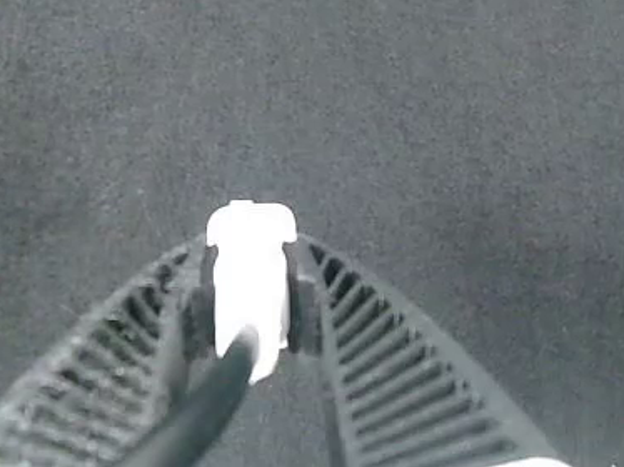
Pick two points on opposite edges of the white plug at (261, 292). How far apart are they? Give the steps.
Physical size ~ 1.1 cm
Endpoints: (216, 292), (287, 292)
Apparent size = 287 - 216 = 71 px
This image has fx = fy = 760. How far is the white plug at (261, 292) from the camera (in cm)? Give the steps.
Depth = focal length * physical size / apparent size = 760 * 1.1 / 71 = 11.8 cm
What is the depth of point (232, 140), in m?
0.225
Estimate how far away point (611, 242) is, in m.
0.217
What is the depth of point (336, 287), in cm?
11.5
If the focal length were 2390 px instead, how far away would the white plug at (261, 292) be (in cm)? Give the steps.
Depth = focal length * physical size / apparent size = 2390 * 1.1 / 71 = 37.0 cm
